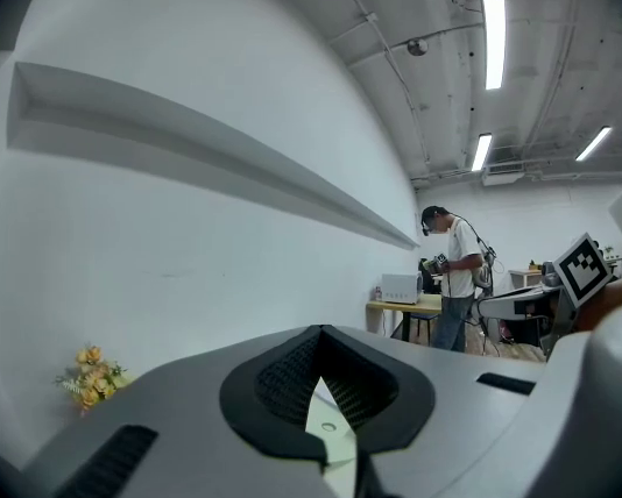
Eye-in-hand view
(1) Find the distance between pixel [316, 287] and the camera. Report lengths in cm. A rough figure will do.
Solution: approx. 97 cm
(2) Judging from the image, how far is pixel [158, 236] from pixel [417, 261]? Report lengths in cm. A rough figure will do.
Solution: approx. 496 cm
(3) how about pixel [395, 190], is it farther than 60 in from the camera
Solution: yes
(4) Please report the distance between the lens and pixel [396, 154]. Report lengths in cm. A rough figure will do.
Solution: approx. 258 cm
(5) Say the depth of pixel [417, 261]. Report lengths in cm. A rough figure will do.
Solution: approx. 417 cm
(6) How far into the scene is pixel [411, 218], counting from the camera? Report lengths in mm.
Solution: approx. 3062 mm
